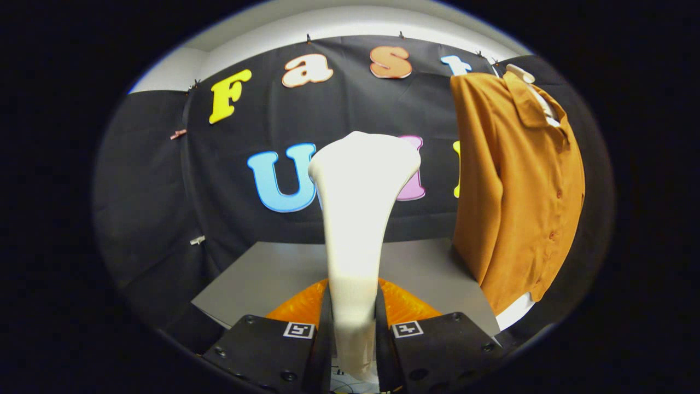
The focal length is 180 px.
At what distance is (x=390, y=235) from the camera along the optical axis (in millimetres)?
822

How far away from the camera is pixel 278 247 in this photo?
442 millimetres

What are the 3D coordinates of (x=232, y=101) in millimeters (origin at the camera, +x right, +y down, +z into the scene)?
(-612, -593, 593)

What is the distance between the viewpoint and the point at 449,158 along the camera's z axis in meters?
0.71

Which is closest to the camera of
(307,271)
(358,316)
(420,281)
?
(358,316)

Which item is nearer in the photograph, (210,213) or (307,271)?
(307,271)

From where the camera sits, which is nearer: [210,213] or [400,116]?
[400,116]

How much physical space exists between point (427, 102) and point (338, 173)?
31.14 inches

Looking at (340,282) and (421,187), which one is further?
(421,187)

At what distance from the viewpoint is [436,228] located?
81.3 cm

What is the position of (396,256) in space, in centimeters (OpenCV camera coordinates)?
(8.8, 12.6, 35.3)

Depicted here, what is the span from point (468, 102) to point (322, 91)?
26.07 inches

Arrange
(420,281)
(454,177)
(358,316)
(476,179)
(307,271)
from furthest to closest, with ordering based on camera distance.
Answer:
(454,177) > (307,271) > (420,281) > (476,179) > (358,316)

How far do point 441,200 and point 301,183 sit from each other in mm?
647

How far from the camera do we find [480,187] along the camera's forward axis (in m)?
0.21

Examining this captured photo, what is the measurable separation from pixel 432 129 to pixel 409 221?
495mm

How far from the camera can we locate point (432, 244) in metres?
0.38

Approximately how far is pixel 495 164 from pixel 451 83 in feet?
0.59

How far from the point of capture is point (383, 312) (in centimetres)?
8.3

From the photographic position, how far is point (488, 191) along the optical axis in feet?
0.67

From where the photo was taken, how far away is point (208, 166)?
2.296 ft

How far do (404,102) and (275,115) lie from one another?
575 millimetres

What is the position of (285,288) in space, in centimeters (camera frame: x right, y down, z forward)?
(-13.2, 18.5, 28.9)
